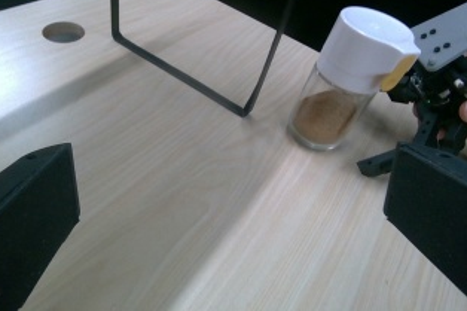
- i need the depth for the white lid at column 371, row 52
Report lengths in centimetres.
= 23.1
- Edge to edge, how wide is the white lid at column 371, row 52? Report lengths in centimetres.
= 6.0
